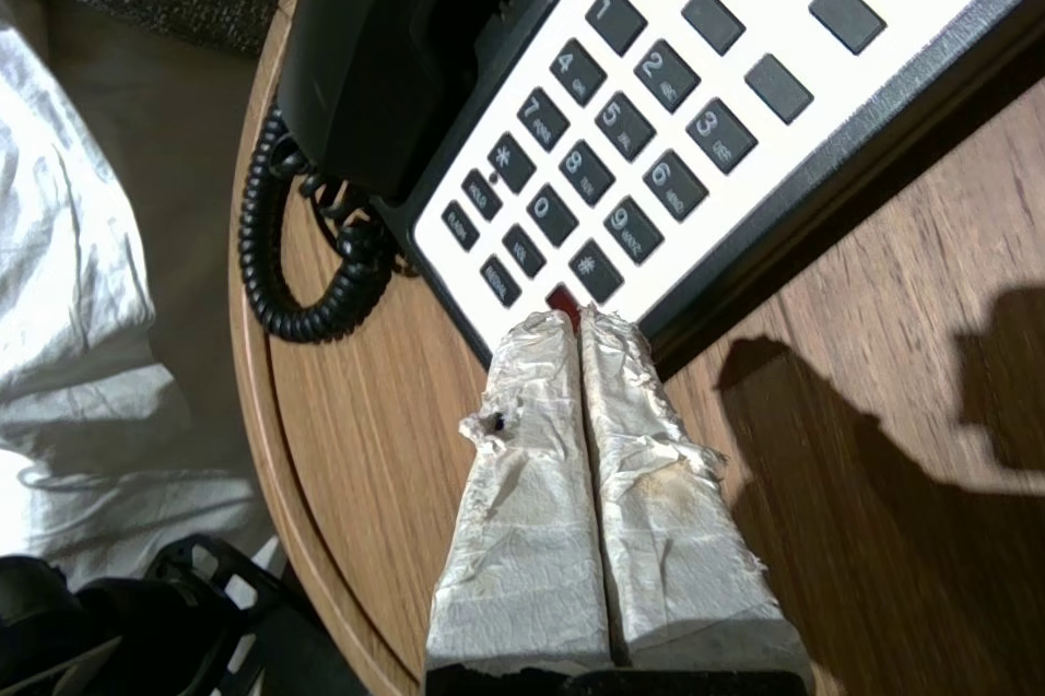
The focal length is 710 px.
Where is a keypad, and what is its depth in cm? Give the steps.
Location: (590, 178)
Edge pixels: (569, 153), (603, 193)
Apparent size = sqrt((603 - 569)^2 + (193 - 153)^2) = 52 px
Actual size ≈ 1.4 cm
Distance = focal length * actual size / apparent size = 710 * 1.4 / 52 = 19.1 cm
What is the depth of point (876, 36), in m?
0.136
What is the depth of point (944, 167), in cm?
17.0
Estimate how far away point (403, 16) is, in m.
0.176
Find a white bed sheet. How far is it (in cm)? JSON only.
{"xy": [26, 126], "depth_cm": 39.0}
